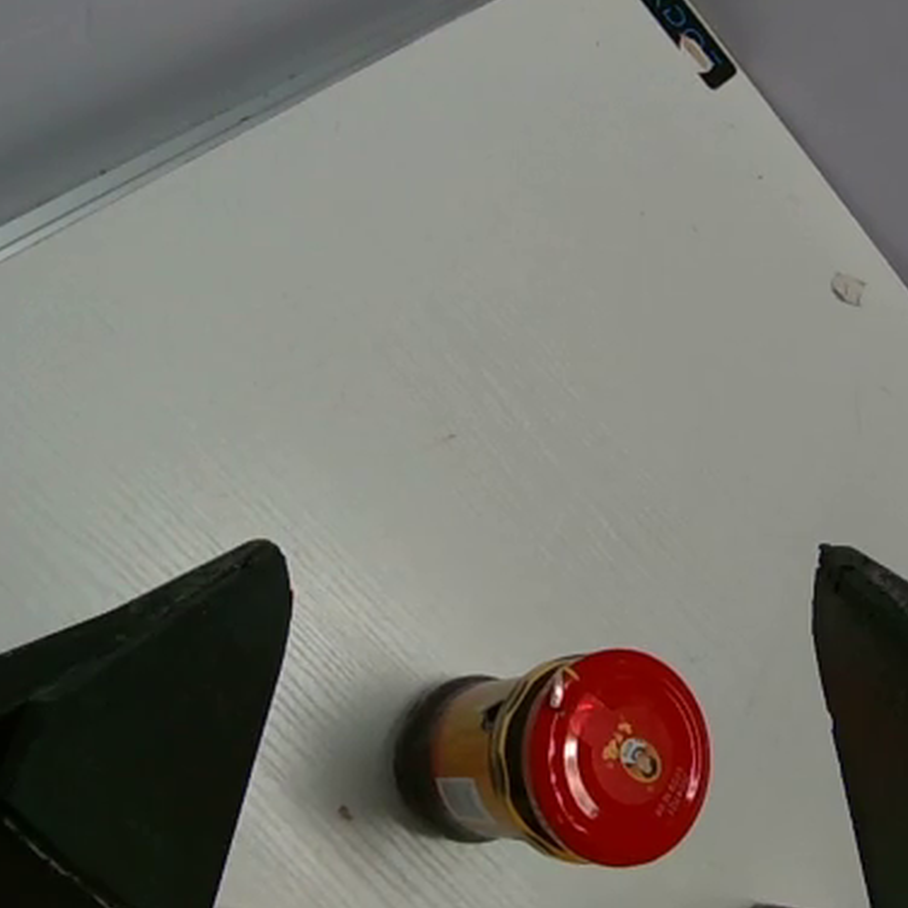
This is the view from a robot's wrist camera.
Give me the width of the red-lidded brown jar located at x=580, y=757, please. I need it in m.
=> Approx. 0.058 metres.
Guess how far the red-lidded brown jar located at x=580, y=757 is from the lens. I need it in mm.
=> Approx. 284 millimetres.
